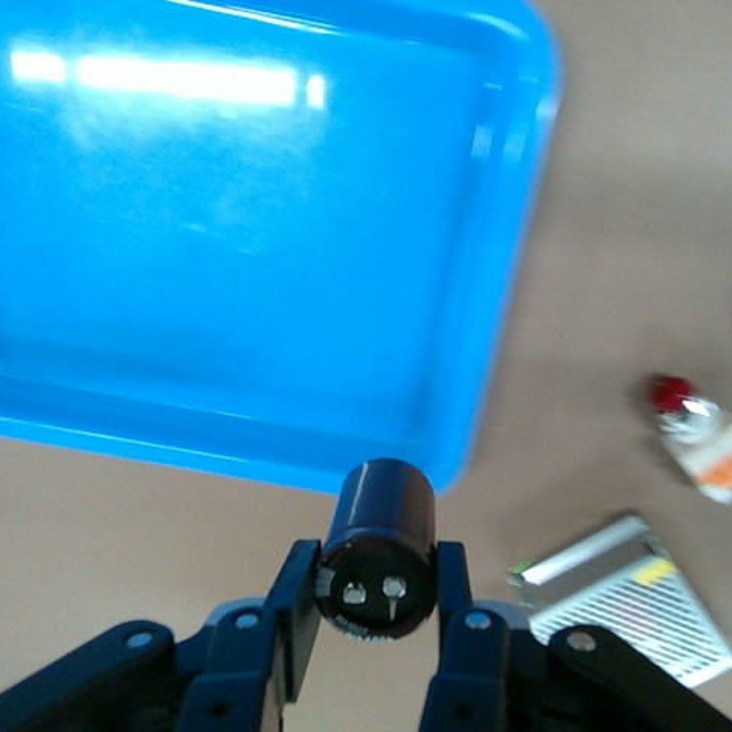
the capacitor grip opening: 2.7 centimeters
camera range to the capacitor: 13.6 centimeters
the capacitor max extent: 5.0 centimeters
